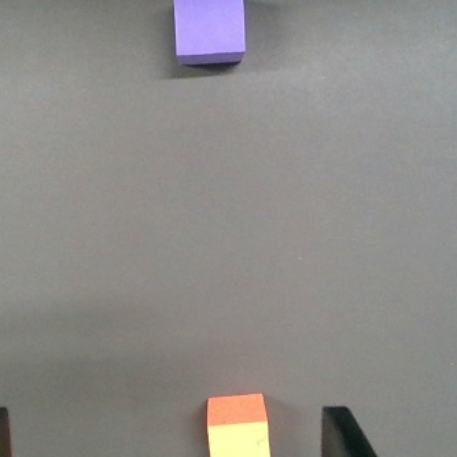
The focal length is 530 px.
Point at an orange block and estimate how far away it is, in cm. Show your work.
Location: (239, 439)
Edges: (208, 440), (270, 435)
Size in pixels = sqrt((270 - 208)**2 + (440 - 435)**2) = 62 px
True size ~ 6.2 cm
Distance = focal length * true size / size in pixels = 530 * 6.2 / 62 = 53.0 cm
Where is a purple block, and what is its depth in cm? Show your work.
Location: (206, 21)
Edges: (175, 25), (245, 22)
Size in pixels = sqrt((245 - 175)**2 + (25 - 22)**2) = 70 px
True size ~ 6.2 cm
Distance = focal length * true size / size in pixels = 530 * 6.2 / 70 = 46.9 cm
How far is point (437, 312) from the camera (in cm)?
55.9
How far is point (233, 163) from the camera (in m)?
0.542
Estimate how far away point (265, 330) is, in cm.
57.1
